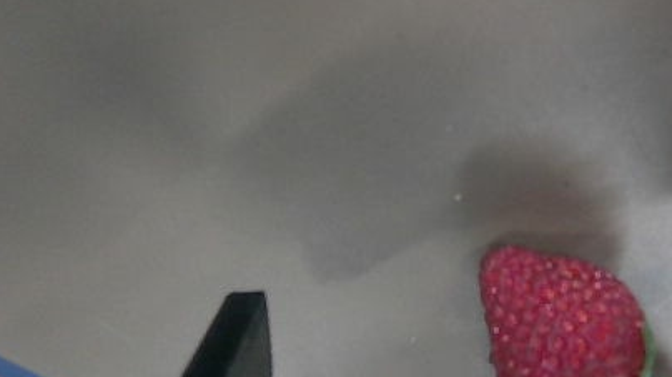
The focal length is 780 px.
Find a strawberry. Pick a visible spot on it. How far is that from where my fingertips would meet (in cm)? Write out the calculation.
Where the fingertips would meet: pixel (488, 310), depth ≈ 15.9 cm
Strawberry: pixel (569, 339), depth ≈ 14.1 cm
Ahead = object depth − fingertip depth = 14.1 − 15.9 = -1.8 cm
Right of the fingertips ≈ 1.3 cm
Down from the fingertips ≈ 0.1 cm
Distance = √(ahead² + right² + down²) = √((-1.8)² + 1.3² + 0.1²) = 2.2 cm
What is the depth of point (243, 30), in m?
0.127
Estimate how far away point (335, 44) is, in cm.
12.8
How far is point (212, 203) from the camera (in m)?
0.154
